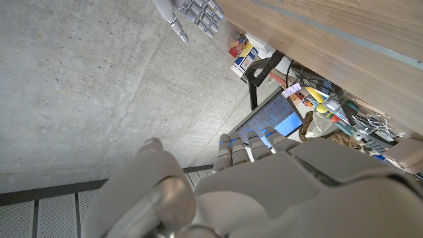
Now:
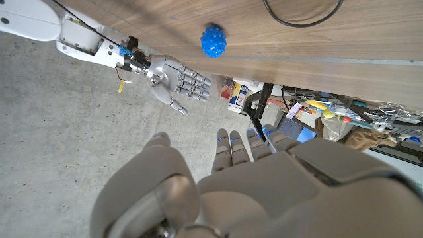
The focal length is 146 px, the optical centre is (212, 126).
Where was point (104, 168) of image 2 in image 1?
[89, 79]
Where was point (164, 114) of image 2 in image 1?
[164, 47]
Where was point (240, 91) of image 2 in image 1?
[249, 54]
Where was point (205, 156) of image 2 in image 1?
[195, 108]
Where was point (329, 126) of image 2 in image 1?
[317, 121]
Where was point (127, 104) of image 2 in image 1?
[125, 16]
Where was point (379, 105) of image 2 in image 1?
[367, 112]
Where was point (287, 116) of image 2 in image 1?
[283, 93]
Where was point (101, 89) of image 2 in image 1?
out of view
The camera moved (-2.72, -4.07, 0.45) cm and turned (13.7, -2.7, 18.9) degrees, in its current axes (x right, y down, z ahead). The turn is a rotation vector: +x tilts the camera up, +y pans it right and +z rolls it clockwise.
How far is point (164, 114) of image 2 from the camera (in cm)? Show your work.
In image 1: (164, 47)
Lens distortion: small, but non-square pixels can throw off triangulation
Depth ~ 99.4 cm
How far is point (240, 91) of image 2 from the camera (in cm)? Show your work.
In image 1: (249, 54)
Lens distortion: small, but non-square pixels can throw off triangulation
Depth ~ 110.2 cm
